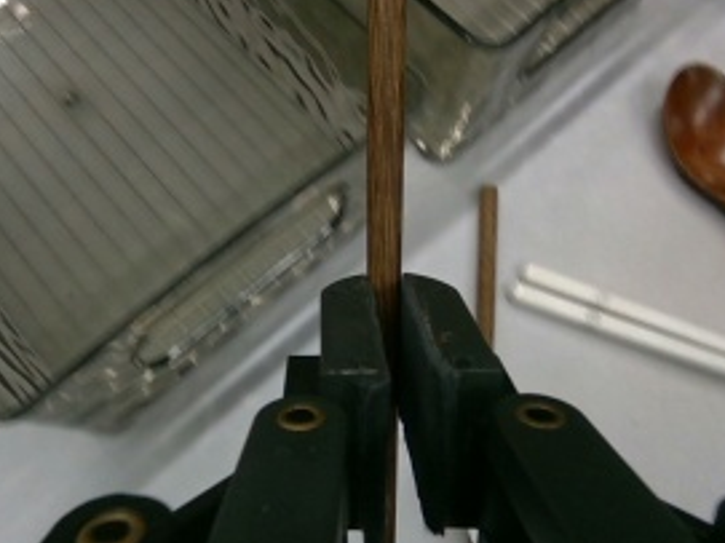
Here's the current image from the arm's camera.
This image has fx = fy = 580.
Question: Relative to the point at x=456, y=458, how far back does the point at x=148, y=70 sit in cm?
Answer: I'd say 18.3 cm.

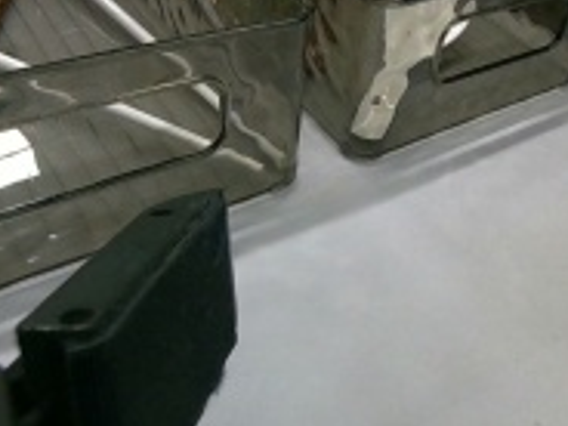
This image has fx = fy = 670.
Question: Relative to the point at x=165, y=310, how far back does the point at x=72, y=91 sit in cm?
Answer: I'd say 11.8 cm.

